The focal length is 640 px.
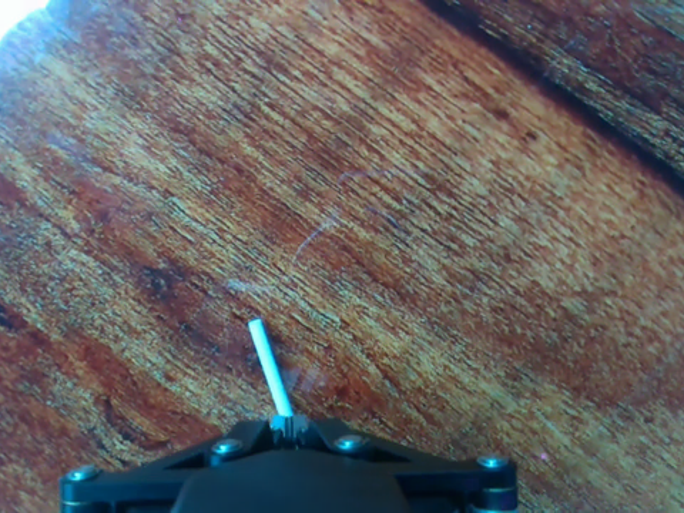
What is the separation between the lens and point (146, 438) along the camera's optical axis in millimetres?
278

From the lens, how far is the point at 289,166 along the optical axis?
0.868ft

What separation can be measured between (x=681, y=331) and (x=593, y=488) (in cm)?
7.4

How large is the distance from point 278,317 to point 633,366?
146mm

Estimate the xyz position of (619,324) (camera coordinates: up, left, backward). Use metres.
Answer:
(-0.027, -0.112, -0.270)

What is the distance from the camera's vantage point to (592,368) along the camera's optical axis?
272mm

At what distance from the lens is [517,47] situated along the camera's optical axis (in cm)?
25.9

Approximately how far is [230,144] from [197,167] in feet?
0.06

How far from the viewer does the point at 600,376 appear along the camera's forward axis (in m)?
0.27

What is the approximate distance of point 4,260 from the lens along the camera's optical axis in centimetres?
27.0

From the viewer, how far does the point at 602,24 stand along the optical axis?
0.845 feet

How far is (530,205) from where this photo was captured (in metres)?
0.27

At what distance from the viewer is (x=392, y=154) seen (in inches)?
10.39

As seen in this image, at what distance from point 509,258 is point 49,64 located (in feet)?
0.68

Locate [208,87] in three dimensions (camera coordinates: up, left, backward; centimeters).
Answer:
(6.9, 5.5, -26.1)

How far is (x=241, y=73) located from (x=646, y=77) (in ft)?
0.52

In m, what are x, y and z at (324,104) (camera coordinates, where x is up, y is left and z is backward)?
(0.062, 0.007, -0.262)

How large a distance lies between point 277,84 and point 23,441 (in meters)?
0.19
